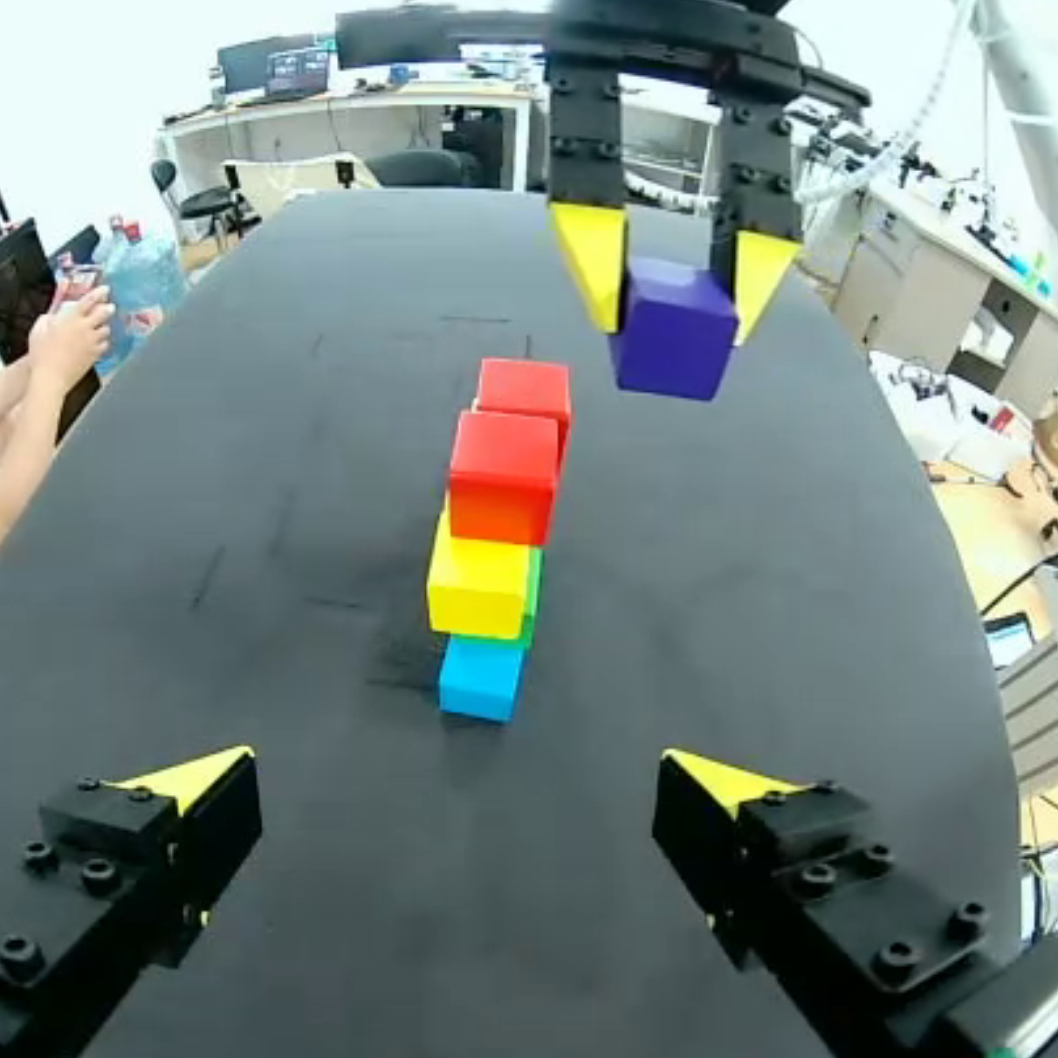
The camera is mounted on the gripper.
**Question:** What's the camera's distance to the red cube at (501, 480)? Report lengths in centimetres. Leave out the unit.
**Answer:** 15.6

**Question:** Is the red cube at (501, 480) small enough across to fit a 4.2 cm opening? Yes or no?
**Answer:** yes

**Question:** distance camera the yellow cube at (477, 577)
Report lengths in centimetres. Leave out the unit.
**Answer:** 17.0

